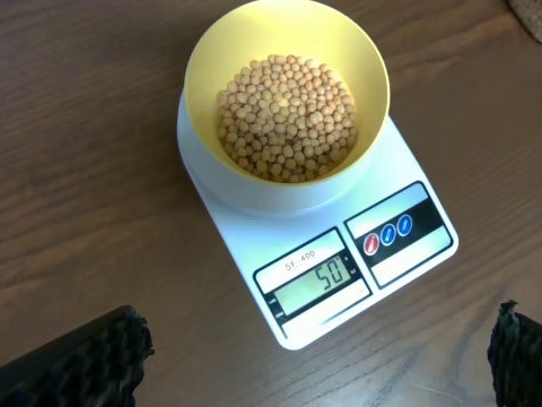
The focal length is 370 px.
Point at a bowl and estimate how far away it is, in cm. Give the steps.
Location: (298, 27)
Endpoints: (185, 73), (385, 115)
Span in the image = √((385 - 185)² + (115 - 73)²) = 204 px
True span ≈ 11.7 cm
Distance = focal length × true span / span in the image = 370 × 11.7 / 204 = 21.2 cm
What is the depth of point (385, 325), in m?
0.270
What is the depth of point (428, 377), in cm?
26.5
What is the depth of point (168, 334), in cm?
25.4
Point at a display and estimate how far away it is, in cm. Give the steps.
Location: (325, 277)
Endpoints: (280, 303), (345, 266)
Span in the image = √((345 - 280)² + (303 - 266)²) = 75 px
True span ≈ 5.1 cm
Distance = focal length × true span / span in the image = 370 × 5.1 / 75 = 25.2 cm
